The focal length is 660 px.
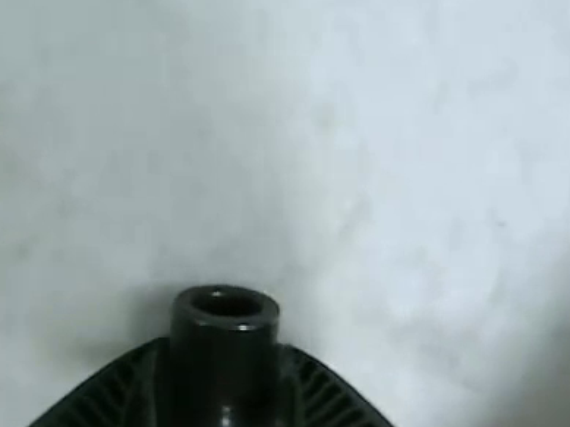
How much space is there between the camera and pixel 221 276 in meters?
0.12

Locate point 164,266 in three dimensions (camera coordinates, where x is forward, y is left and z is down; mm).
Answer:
(121, 22, 10)

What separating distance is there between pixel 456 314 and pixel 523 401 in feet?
0.08

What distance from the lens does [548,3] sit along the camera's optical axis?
118mm

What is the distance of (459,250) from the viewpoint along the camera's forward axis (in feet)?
0.41

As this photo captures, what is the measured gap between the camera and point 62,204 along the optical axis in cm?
11.6

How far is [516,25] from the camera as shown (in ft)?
0.39

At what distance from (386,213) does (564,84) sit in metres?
0.04

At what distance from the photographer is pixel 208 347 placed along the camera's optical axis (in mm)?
114

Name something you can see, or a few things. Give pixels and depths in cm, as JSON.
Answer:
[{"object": "black sleeve", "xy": [219, 393], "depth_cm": 11.5}]

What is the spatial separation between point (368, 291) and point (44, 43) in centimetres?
7.2

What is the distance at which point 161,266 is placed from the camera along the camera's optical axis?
12.1cm

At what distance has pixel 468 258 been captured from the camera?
12.7 centimetres

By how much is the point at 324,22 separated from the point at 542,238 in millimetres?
56

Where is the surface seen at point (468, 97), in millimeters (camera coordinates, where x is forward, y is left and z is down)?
(120, -31, -20)
